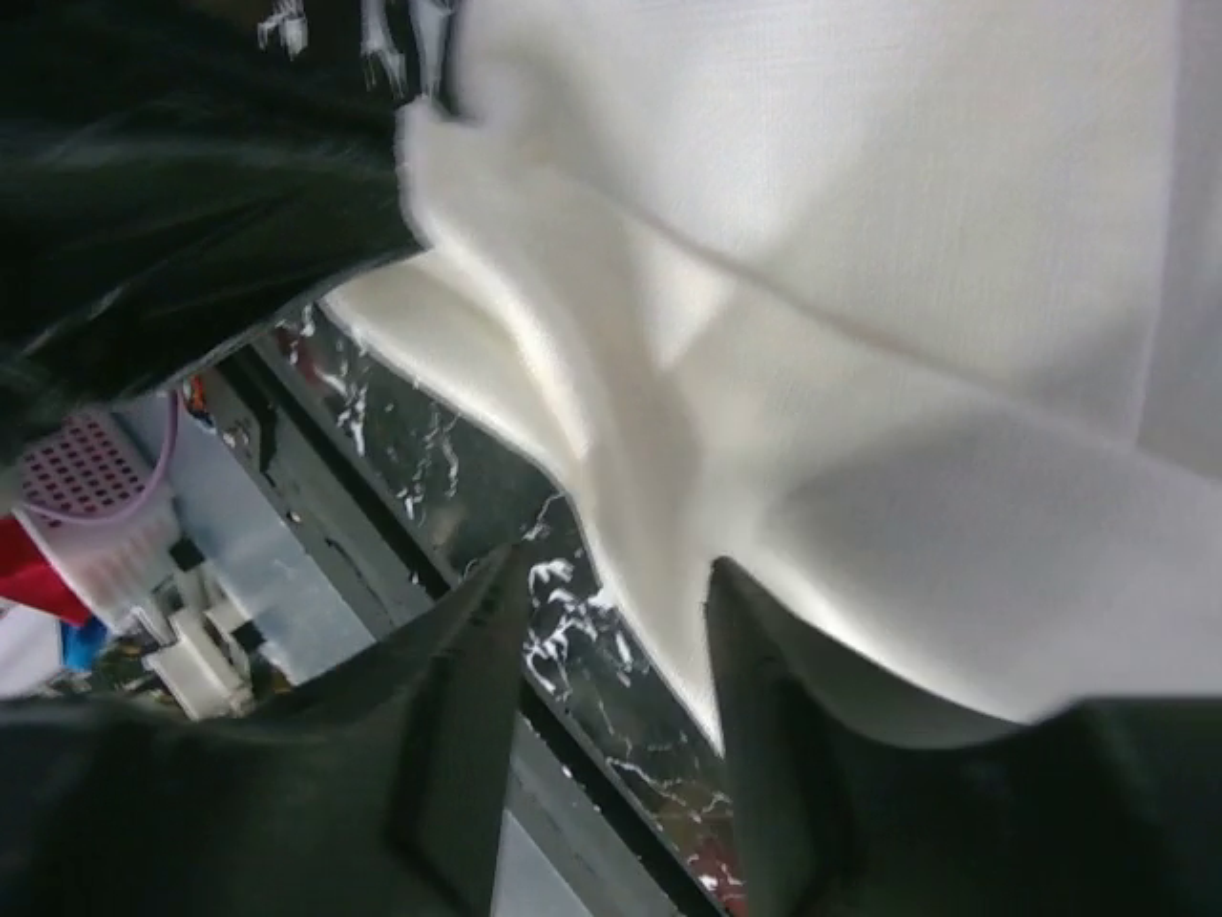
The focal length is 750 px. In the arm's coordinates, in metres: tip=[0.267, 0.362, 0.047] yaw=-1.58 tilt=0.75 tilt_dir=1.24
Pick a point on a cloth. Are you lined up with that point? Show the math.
Cloth: pixel (837, 287)
Where the gripper would land if lowered vertically: (672, 514)
Offset right in the image ≈ 0.024 m
Offset up in the image ≈ 0.056 m
Image right, in the arm's axes = (cos(yaw), sin(yaw)) = (cos(-1.58), sin(-1.58)) = (-0.009, -1.000)
Image up, in the arm's axes = (-sin(yaw), cos(yaw)) = (1.000, -0.009)
Move = offset right · image right + offset up · image up = 0.024 · (-0.009, -1.000) + 0.056 · (1.000, -0.009) = (0.056, -0.025) m
New position = tip + move = (0.267, 0.362) + (0.056, -0.025) = (0.323, 0.337) m
Length of the move = √(0.056² + (-0.025)²) = 0.061 m
Lined up (within 0.02 m)? 0.061 ≥ 0.02, so no
